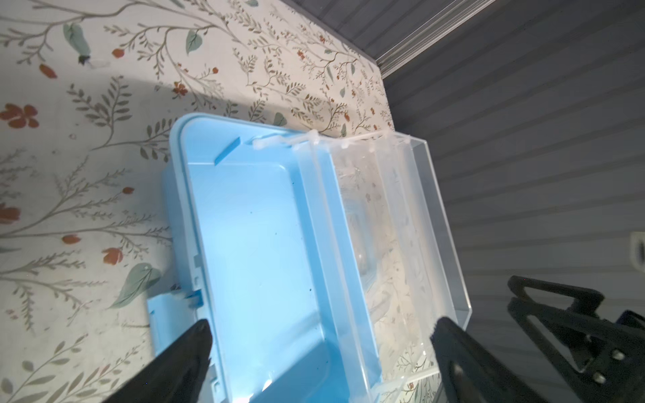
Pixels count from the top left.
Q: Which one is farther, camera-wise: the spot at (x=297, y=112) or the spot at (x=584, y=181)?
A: The spot at (x=584, y=181).
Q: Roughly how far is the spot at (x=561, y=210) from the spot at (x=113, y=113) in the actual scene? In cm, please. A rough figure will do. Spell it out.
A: Seventy centimetres.
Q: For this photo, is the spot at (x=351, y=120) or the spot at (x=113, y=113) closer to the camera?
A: The spot at (x=113, y=113).
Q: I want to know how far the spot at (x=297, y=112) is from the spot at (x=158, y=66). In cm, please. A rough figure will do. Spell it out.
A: Seventeen centimetres.
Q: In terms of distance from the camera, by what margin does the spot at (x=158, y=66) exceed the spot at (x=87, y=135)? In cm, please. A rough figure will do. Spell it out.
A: Five centimetres.
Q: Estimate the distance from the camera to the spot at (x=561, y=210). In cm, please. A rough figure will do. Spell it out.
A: Forty-five centimetres.
